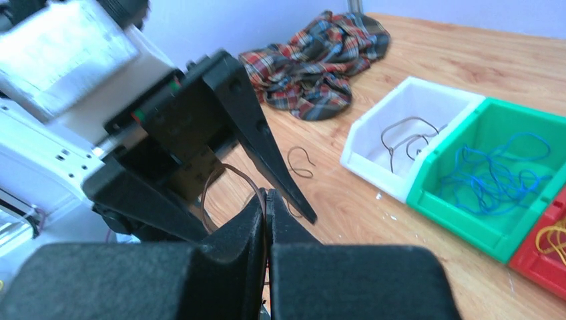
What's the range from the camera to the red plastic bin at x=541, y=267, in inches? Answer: 11 in
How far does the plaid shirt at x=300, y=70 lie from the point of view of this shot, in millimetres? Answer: 611 mm
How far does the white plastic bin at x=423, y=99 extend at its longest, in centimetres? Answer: 19 cm
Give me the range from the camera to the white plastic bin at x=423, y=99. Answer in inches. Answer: 18 in
